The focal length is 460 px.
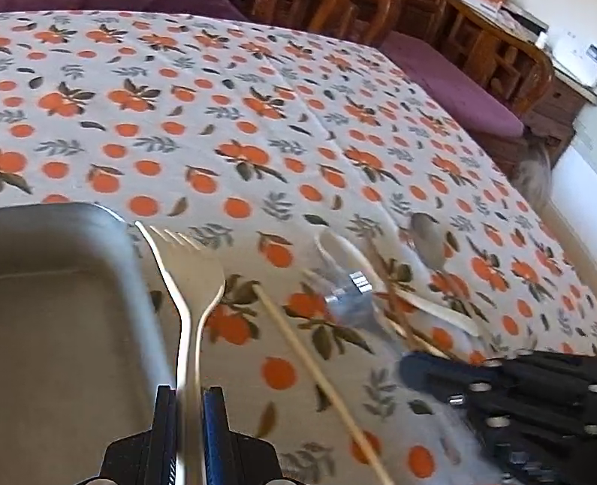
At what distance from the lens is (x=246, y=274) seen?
0.994ft

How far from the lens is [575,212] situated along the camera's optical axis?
171.0 centimetres

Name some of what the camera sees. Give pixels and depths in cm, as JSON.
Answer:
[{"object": "grey metal tray", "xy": [12, 362], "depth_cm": 19.6}, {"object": "cream fork", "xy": [188, 294], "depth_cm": 15.8}]

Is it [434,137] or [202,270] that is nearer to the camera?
[202,270]

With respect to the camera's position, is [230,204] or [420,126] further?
[420,126]

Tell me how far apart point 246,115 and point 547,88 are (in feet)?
3.875

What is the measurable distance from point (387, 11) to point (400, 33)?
73.0cm

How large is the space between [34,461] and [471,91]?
4.425 feet

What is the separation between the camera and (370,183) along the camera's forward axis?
445mm

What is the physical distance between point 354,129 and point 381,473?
38.1cm

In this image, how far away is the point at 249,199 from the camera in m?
0.359

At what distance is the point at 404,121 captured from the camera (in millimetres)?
598

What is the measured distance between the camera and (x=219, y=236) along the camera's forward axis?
1.042 ft

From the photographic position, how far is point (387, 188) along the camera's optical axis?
45.2cm

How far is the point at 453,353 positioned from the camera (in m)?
0.329

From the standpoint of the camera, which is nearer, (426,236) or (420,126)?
(426,236)

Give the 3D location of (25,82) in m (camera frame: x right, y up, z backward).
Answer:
(-0.255, 0.165, -0.375)

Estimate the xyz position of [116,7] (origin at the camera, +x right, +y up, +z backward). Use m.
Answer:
(-0.363, 0.527, -0.860)
